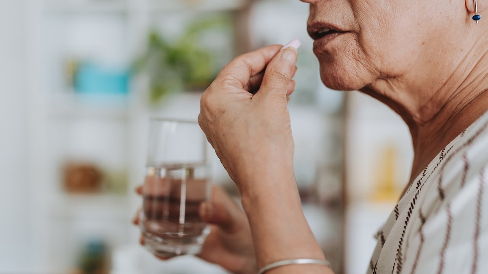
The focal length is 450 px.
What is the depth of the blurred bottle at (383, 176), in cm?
229.1
